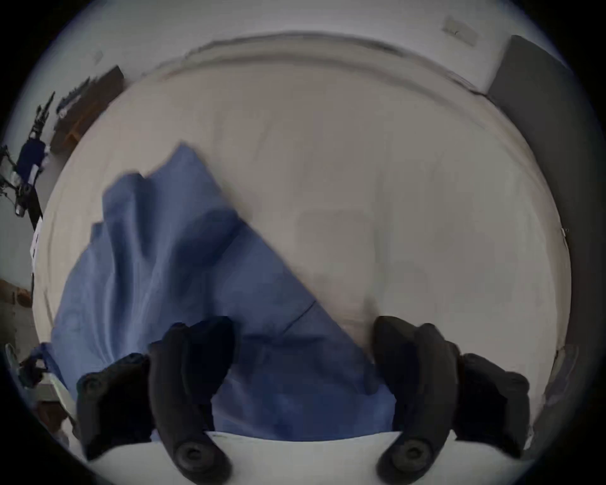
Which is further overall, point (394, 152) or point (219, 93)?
point (219, 93)

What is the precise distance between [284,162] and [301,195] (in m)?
0.026

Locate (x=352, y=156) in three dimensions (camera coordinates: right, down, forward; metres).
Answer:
(0.032, -0.056, 0.104)

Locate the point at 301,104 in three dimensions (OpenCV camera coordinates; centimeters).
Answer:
(-0.1, -11.1, 11.7)

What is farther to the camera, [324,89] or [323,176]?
[324,89]

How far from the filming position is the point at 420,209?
0.096 m

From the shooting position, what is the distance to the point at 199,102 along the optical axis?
128mm

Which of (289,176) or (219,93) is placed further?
(219,93)

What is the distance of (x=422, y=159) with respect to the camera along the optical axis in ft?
0.343

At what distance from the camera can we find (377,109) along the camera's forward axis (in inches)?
4.62

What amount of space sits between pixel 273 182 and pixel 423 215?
0.095 meters

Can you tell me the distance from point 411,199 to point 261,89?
16.2cm

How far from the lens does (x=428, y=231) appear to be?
0.306 ft

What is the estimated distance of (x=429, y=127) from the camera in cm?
11.6

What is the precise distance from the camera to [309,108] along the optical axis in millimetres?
116

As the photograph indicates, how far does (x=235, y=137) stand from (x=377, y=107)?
4.80 inches

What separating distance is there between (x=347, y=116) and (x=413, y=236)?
99mm

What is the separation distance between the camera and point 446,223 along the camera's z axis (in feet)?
0.307

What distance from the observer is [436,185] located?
99mm

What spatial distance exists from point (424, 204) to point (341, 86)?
0.134m

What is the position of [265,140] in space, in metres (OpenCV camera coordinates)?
(-0.026, -0.071, 0.110)
